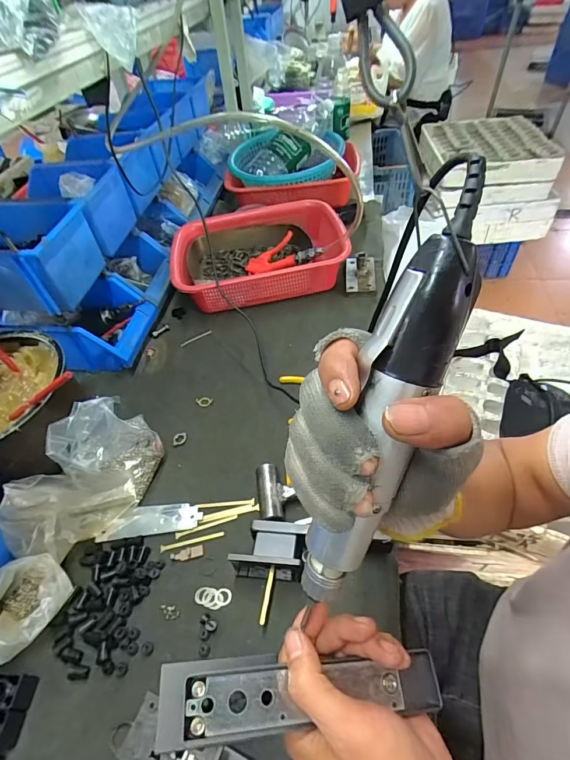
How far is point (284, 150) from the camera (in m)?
1.005
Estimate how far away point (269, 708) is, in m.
0.249
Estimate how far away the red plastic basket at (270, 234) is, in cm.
86.3
